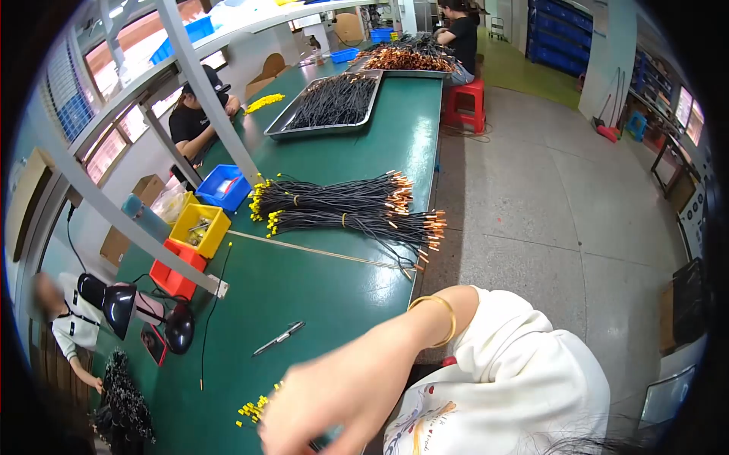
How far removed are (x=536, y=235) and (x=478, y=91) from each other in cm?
118.8

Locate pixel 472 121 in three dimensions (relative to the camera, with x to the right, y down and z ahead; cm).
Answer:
(101.3, -104.2, 180.9)

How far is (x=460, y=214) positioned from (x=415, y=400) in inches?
47.26

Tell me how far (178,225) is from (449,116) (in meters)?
2.027

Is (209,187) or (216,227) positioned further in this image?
(209,187)

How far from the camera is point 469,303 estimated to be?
249mm

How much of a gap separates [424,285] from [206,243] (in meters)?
1.013

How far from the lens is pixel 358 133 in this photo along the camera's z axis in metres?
0.692

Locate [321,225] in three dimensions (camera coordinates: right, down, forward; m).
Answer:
(-0.090, -0.017, 0.508)

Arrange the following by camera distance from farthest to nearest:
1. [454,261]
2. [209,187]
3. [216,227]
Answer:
[454,261], [209,187], [216,227]

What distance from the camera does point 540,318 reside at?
200 mm

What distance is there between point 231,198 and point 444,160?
1.459 metres

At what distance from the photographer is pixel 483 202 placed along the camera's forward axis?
4.443 feet

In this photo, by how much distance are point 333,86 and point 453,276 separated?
42.42 inches

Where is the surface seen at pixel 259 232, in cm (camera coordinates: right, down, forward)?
(-25.7, -0.4, 54.6)

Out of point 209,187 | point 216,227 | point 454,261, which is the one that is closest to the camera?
point 216,227

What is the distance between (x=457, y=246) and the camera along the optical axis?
1.243 m

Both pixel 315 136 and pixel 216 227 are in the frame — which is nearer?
pixel 216 227

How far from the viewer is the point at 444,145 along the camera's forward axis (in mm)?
1684

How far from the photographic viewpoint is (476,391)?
0.631 feet

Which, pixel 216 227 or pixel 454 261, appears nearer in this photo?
pixel 216 227

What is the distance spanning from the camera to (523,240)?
1.199 meters

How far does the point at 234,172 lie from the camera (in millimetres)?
706
